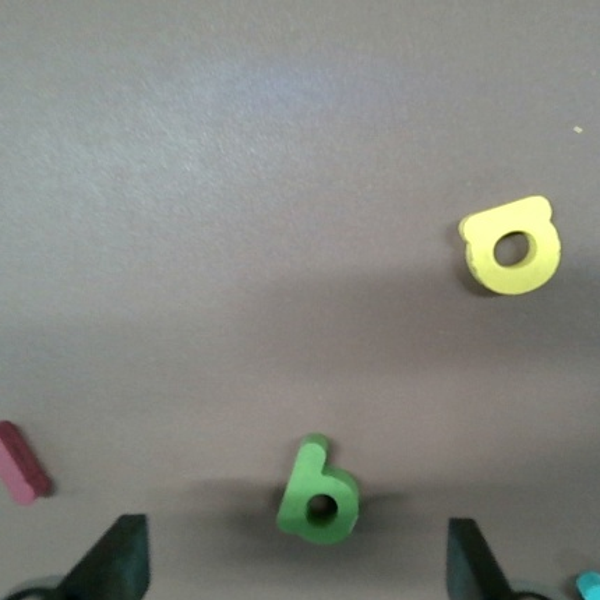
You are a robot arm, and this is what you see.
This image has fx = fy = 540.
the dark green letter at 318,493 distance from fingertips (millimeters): 13
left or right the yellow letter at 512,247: right
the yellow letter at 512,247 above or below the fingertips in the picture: above
